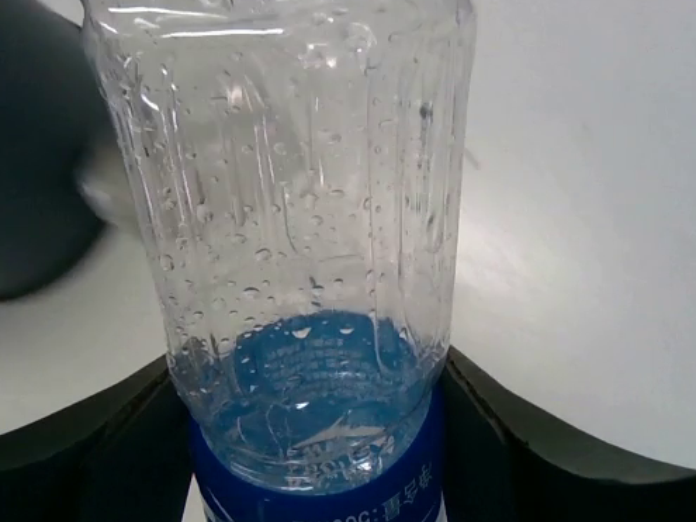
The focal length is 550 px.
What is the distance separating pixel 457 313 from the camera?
345mm

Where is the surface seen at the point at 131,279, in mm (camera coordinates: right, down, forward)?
(-153, 13, 388)

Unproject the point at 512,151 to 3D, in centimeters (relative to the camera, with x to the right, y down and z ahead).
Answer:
(10.3, -6.8, 34.9)

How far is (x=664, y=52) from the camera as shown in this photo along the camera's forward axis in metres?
0.338

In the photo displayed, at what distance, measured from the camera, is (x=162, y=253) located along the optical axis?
1.263 ft

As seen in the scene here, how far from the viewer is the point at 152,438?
9.9cm

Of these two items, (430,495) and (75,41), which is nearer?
(430,495)

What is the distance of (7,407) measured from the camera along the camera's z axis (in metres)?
0.396

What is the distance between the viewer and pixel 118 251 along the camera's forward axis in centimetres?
39.2

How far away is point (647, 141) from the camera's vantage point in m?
0.335

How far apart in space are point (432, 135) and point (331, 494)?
0.288m

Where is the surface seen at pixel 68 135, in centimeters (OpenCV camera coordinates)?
(-18.3, -8.2, 36.1)

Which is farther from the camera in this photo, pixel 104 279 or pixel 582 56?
pixel 104 279

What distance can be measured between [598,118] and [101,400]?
33.4cm

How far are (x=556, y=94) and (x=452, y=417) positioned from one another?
0.288m

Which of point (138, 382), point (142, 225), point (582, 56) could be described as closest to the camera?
point (138, 382)

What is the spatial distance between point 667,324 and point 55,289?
1.346ft

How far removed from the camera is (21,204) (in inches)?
13.54

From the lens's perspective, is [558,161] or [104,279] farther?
[104,279]

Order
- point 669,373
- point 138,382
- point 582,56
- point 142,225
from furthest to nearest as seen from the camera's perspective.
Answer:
point 142,225 > point 582,56 > point 669,373 > point 138,382

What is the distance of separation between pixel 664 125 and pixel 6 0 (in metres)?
0.399

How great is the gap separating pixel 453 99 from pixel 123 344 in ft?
0.916

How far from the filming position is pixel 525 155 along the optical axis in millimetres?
347
